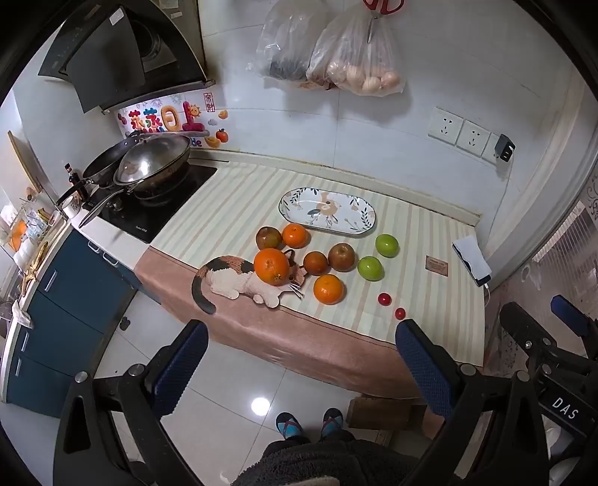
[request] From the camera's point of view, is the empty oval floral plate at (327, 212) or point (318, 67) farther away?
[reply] Of point (318, 67) and the empty oval floral plate at (327, 212), the one with the larger depth is the empty oval floral plate at (327, 212).
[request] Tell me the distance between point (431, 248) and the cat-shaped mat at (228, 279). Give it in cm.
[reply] Measured point to point, point (431, 248) and the cat-shaped mat at (228, 279) are 56.4 cm apart.
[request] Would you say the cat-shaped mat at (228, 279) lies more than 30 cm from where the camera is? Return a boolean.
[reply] true
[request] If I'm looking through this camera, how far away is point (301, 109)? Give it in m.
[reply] Point (301, 109) appears at a camera distance of 0.601 m.
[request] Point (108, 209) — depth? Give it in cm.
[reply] The depth of point (108, 209) is 72.1 cm.
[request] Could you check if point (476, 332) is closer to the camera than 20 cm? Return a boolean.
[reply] false
